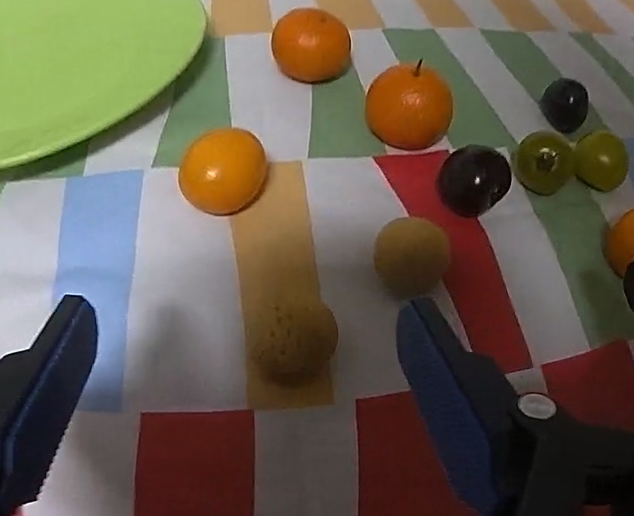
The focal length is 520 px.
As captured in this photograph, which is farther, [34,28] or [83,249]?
[34,28]

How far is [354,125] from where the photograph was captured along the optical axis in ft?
0.785

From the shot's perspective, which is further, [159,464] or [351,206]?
[351,206]

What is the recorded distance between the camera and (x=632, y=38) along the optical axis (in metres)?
0.324

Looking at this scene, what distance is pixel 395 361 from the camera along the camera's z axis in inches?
6.65

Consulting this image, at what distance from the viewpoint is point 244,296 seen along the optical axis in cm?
18.0

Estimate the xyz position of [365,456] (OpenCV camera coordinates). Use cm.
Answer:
(1.6, 6.1, 15.0)

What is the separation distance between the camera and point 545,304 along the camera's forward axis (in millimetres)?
184

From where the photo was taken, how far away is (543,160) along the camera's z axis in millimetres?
202

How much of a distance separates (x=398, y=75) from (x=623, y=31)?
262mm

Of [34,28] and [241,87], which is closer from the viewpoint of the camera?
[241,87]

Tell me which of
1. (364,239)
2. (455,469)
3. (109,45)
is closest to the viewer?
(455,469)

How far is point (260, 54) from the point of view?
27.4 cm

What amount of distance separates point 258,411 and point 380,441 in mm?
39

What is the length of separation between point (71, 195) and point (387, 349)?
145 mm

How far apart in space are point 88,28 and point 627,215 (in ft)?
1.044

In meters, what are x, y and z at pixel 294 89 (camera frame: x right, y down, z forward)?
(-0.011, -0.086, 0.254)

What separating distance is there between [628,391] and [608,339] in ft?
0.074

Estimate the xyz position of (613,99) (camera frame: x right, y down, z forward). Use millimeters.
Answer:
(188, -88, 270)

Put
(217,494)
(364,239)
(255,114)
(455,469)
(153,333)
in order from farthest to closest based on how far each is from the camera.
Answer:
1. (255,114)
2. (364,239)
3. (153,333)
4. (217,494)
5. (455,469)

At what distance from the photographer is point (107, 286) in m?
0.178

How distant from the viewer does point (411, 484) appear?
0.475 feet

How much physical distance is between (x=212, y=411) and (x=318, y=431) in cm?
3.3
